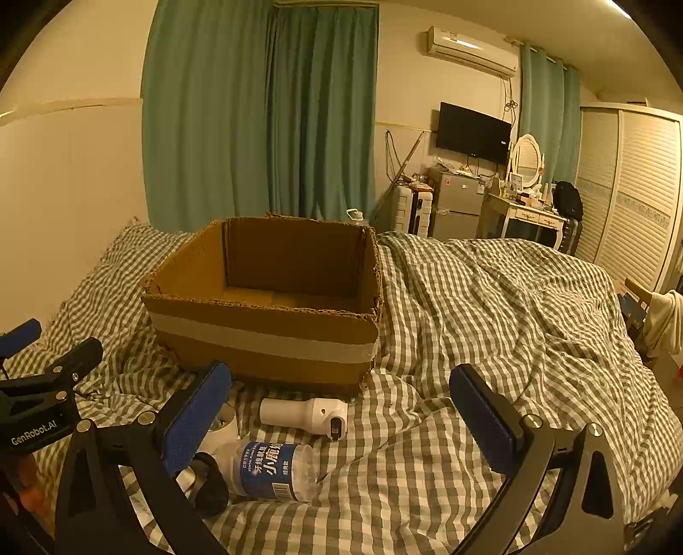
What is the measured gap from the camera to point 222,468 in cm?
18.9

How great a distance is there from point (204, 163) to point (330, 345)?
4.498ft

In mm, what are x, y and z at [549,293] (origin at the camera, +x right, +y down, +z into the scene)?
(499, 16, 484)

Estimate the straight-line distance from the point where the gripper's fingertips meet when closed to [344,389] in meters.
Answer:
0.20

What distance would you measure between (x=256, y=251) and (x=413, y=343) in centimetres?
31.4

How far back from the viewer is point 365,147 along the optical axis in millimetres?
2056

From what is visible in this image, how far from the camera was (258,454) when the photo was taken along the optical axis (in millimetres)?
198

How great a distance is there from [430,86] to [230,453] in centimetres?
263.7

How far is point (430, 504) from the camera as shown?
16.2cm

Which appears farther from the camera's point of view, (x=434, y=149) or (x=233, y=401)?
(x=434, y=149)

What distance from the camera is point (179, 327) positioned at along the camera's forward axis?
257mm

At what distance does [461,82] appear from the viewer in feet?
5.47

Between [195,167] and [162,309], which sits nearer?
[162,309]

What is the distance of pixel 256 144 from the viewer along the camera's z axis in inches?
71.68

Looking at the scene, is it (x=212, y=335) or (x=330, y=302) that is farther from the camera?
(x=330, y=302)

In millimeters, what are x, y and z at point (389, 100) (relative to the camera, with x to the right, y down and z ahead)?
(432, -1636, 1865)

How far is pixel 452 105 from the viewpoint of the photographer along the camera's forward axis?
5.737ft

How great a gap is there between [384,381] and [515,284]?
40.1 centimetres

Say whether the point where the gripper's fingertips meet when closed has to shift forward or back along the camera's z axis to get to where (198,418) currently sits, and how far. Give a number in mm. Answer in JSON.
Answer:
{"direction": "back", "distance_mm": 55}

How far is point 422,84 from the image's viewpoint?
1745mm

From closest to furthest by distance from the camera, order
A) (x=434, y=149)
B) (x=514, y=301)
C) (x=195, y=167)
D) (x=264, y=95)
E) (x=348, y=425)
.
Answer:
(x=348, y=425), (x=514, y=301), (x=195, y=167), (x=264, y=95), (x=434, y=149)

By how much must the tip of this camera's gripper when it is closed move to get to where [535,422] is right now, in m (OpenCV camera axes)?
(0.061, 0.007, -0.071)

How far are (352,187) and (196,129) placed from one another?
145.2 cm

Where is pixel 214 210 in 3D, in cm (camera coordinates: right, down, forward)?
(-73.7, -44.2, 136.9)

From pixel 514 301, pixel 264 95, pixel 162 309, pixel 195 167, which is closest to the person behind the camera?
pixel 162 309

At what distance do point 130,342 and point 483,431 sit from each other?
19.36 inches

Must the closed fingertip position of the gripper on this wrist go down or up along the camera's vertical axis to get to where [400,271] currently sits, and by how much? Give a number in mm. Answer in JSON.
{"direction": "up", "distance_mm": 70}
